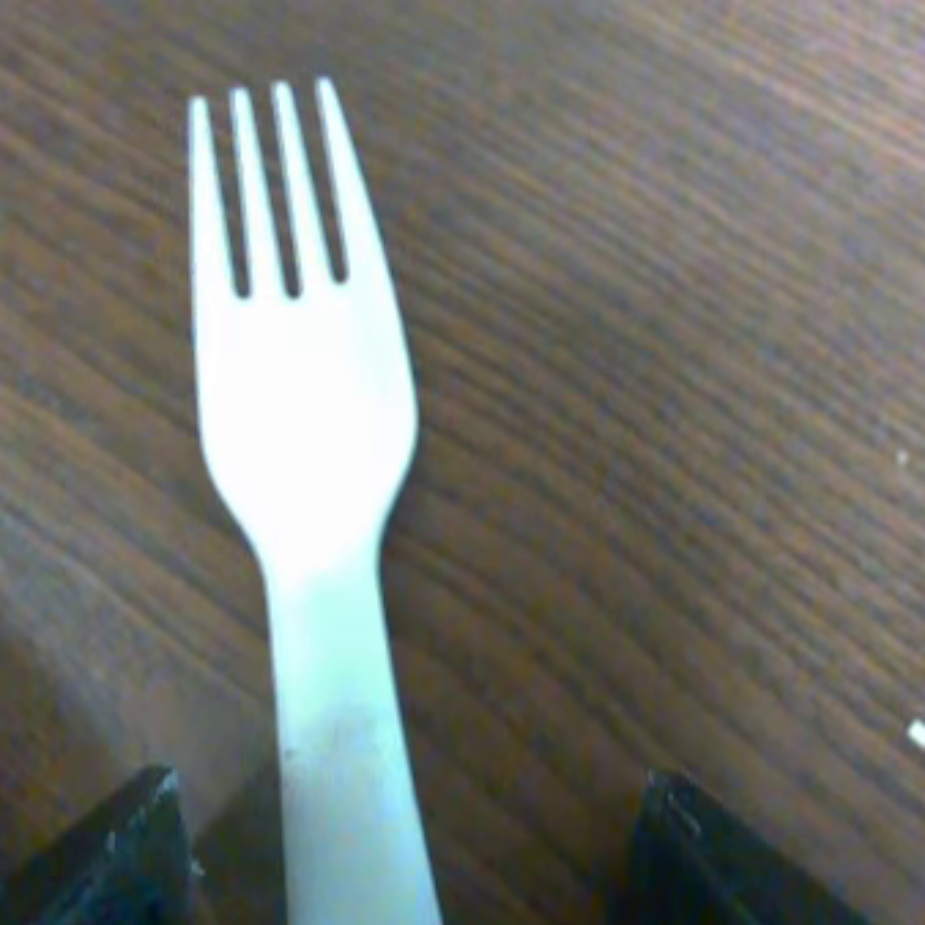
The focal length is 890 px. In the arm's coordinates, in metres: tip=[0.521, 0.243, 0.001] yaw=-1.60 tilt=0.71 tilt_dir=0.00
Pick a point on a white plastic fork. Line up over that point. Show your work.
White plastic fork: pixel (302, 357)
Going straight down, the gripper lands at: (407, 811)
Gap right in the picture ≈ -0.014 m
Gap up in the picture ≈ 0.056 m
Picture right, in the arm's axes = (cos(yaw), sin(yaw)) = (cos(-1.60), sin(-1.60)) = (-0.029, -1.000)
Picture up, in the arm's axes = (-sin(yaw), cos(yaw)) = (1.000, -0.029)
Move = gap right * picture right + gap up * picture up = -0.014 * (-0.029, -1.000) + 0.056 * (1.000, -0.029) = (0.056, 0.012) m
Target = tip + move = (0.521, 0.243) + (0.056, 0.012) = (0.577, 0.255) m
Distance to move = sqrt(0.056^2 + 0.012^2) = 0.057 m
Lined up before the move (within 0.02 m)? 0.057 >= 0.02, so no
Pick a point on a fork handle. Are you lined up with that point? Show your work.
Fork handle: pixel (365, 907)
Going straight down, the gripper lands at: (407, 811)
Gap right in the picture ≈ -0.005 m
Gap up in the picture ≈ -0.010 m
Picture right, in the arm's axes = (cos(yaw), sin(yaw)) = (cos(-1.60), sin(-1.60)) = (-0.029, -1.000)
Picture up, in the arm's axes = (-sin(yaw), cos(yaw)) = (1.000, -0.029)
Move = gap right * picture right + gap up * picture up = -0.005 * (-0.029, -1.000) + (-0.010) * (1.000, -0.029) = (-0.010, 0.005) m
Target = tip + move = (0.521, 0.243) + (-0.010, 0.005) = (0.511, 0.248) m
Distance to move = sqrt((-0.010)^2 + 0.005^2) = 0.011 m
Lined up (within 0.02 m)? 0.011 < 0.02, so yes
